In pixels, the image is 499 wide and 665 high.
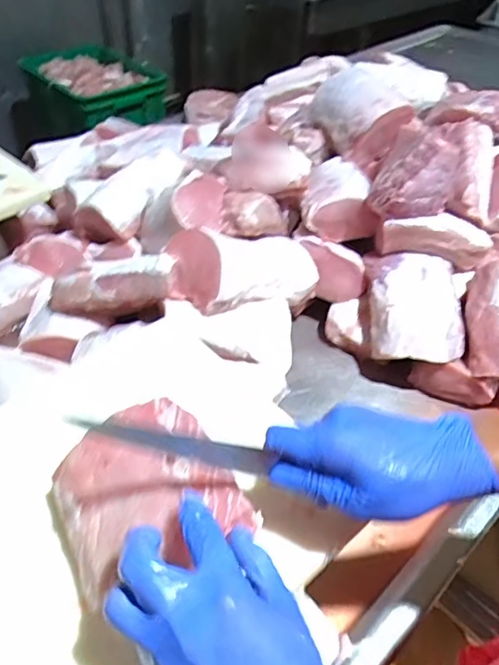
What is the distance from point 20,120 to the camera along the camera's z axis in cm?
208.0

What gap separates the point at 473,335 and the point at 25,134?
6.576ft

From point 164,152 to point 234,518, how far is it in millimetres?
713

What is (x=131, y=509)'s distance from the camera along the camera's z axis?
0.373 metres

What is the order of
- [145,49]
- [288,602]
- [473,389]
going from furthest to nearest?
[145,49] → [473,389] → [288,602]

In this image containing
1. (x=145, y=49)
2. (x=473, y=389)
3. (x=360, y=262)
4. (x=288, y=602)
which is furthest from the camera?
(x=145, y=49)

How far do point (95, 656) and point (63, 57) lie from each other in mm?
2232

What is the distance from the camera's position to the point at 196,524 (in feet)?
1.001

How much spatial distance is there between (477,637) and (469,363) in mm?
657

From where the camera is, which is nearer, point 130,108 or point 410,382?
point 410,382

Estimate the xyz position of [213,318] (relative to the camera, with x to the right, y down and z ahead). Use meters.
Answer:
(-0.047, -0.018, 0.689)

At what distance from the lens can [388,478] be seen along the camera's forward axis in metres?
0.345

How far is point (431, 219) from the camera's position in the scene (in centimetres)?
75.3

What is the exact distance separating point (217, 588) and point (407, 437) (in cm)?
16.5

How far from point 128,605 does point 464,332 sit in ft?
1.914

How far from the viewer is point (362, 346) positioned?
0.781 m

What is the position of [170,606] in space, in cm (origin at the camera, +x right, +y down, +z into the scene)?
(-4.0, 13.9, 27.0)

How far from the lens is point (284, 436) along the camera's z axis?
0.367 metres

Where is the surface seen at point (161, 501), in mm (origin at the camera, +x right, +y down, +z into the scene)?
(-61, 117, 370)

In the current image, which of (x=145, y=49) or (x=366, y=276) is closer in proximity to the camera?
(x=366, y=276)

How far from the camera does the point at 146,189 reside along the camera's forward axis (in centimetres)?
84.5

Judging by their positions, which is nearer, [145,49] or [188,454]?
[188,454]

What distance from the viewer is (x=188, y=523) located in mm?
309
